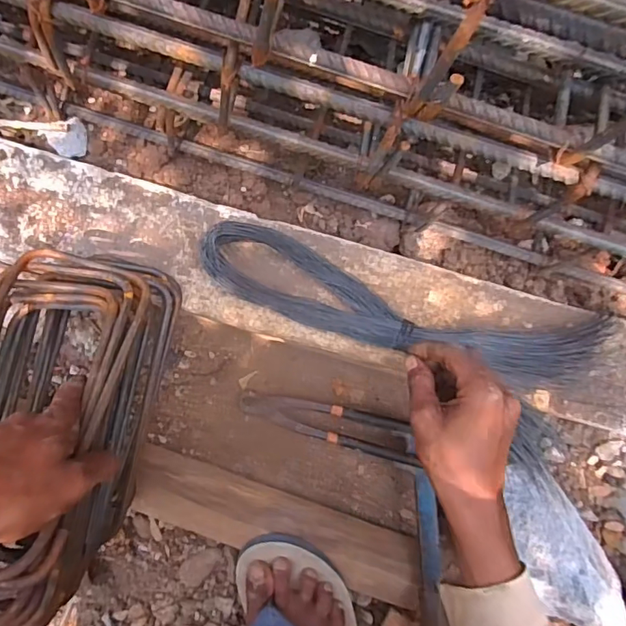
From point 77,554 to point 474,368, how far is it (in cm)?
33.5

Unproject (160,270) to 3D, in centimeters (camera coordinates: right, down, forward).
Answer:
(-16.7, -4.6, 52.2)

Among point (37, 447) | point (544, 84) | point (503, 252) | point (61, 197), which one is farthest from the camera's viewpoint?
point (503, 252)

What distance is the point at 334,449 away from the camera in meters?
0.604

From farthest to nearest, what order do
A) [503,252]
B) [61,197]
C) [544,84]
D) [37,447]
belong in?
[503,252] > [61,197] > [544,84] > [37,447]

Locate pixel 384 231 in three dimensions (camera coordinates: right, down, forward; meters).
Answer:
(0.080, -0.096, 0.597)

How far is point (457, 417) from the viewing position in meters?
0.408

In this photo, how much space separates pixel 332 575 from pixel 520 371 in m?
0.283

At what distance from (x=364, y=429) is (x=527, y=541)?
18.8 cm

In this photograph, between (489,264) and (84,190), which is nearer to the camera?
(84,190)

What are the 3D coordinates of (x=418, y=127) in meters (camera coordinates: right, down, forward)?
(0.074, -0.135, 0.371)

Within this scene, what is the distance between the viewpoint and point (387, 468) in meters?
0.605

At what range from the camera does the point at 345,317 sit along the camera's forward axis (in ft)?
1.701

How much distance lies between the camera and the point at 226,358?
0.587 m

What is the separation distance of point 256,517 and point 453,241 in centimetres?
37.3

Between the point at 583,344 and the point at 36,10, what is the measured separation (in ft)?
1.920

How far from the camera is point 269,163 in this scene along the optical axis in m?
0.590

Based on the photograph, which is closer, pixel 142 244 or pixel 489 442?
pixel 489 442

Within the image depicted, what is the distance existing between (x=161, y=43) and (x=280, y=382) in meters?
0.385

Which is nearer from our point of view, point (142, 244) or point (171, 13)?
point (171, 13)

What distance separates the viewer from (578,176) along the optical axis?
1.253ft

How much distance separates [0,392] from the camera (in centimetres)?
41.0

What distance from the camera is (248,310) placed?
52.9cm
